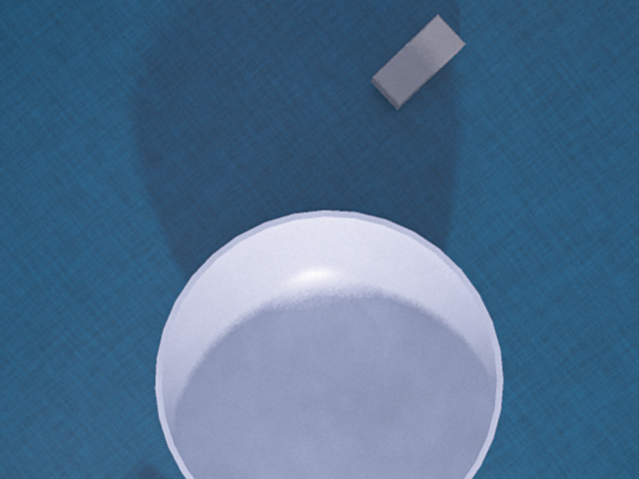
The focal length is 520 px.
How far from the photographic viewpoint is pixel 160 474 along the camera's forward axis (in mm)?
315

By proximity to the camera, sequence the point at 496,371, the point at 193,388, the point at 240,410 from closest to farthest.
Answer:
the point at 496,371
the point at 193,388
the point at 240,410

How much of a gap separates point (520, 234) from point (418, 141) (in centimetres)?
8.2

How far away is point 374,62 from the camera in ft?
0.990

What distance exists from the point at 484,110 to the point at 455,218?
0.214 ft

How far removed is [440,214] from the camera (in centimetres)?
30.7

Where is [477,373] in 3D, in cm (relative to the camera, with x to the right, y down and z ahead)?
(8.1, 6.9, 26.5)

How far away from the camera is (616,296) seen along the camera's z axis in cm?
30.9

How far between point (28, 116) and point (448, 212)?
0.254m

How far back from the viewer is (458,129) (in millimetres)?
304

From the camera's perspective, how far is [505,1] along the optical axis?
300mm

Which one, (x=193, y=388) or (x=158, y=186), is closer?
(x=193, y=388)

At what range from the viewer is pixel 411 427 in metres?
0.292

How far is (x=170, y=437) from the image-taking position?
25.1 centimetres

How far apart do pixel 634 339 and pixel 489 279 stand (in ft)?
0.311

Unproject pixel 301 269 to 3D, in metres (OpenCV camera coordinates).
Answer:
(-0.011, 0.017, 0.296)
